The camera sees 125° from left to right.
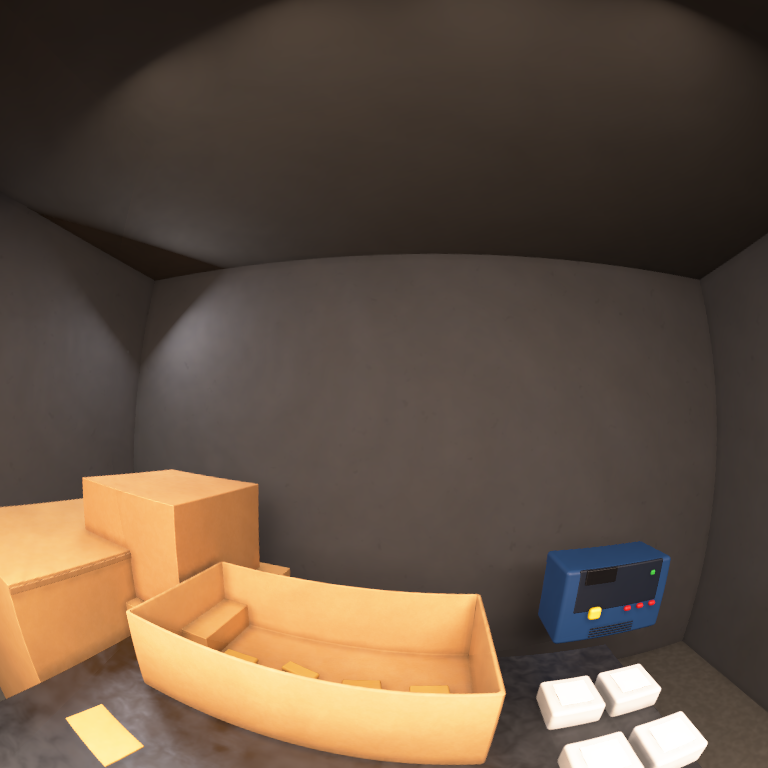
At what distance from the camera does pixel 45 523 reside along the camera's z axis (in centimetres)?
87.6

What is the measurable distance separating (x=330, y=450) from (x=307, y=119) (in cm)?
158.9

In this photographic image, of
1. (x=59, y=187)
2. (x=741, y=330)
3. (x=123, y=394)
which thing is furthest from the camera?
(x=123, y=394)

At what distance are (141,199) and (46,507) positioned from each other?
1.57 metres

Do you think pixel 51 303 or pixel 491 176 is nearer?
pixel 491 176

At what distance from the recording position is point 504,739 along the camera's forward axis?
0.52 meters

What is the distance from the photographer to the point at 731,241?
1.17 m

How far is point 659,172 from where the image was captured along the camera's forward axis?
0.94 meters

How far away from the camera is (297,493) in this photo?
188.8cm

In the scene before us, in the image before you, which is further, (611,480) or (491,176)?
(611,480)

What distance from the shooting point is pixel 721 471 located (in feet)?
4.77

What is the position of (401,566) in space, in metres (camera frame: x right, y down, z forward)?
(0.096, 1.003, 1.752)

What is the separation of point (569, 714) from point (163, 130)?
7.364 feet

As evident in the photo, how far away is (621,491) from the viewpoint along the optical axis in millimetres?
1625

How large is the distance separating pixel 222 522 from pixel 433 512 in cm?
107.2

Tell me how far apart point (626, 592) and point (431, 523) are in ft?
3.49

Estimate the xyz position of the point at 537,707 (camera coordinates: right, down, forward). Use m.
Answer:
(0.437, 0.922, 0.627)

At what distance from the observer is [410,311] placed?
1.94m

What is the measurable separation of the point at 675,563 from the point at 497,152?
250.8cm

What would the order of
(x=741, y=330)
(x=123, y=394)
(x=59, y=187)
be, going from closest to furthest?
1. (x=59, y=187)
2. (x=741, y=330)
3. (x=123, y=394)

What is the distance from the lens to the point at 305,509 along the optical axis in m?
1.87

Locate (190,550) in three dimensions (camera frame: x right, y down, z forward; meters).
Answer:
(-0.660, 0.568, 0.979)

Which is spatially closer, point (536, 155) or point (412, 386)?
point (536, 155)
